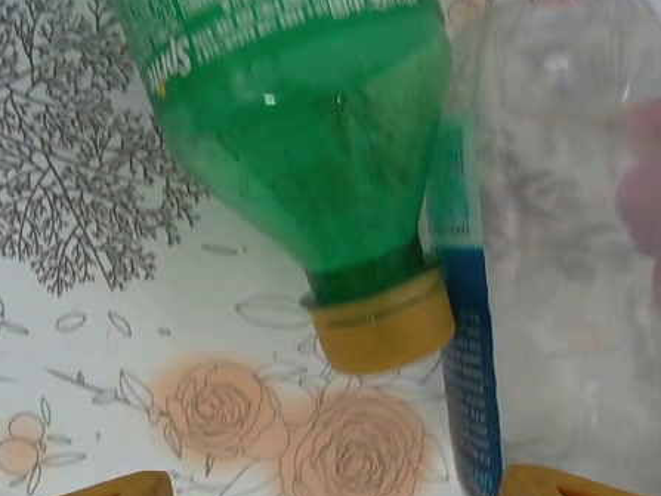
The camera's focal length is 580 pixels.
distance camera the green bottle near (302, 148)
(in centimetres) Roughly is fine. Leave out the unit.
11
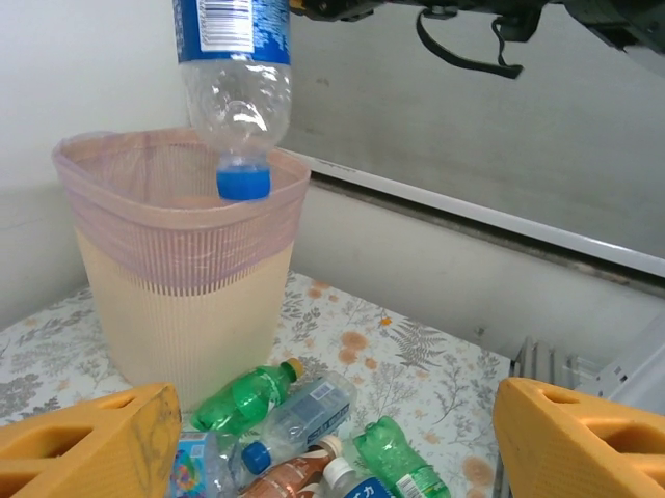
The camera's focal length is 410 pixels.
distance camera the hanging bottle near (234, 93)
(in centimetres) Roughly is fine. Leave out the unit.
20
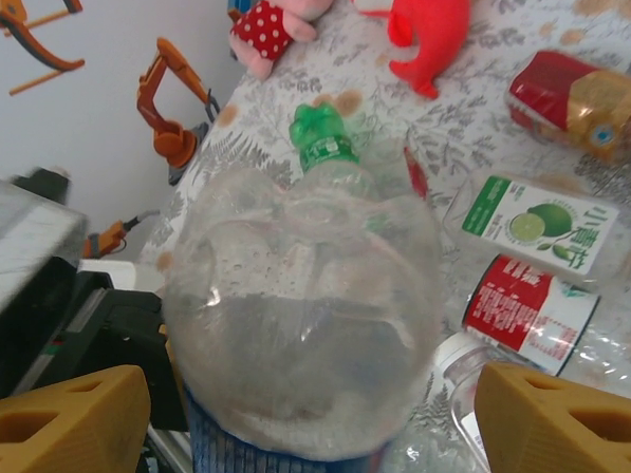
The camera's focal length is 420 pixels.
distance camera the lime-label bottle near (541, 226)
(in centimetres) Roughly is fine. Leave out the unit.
30
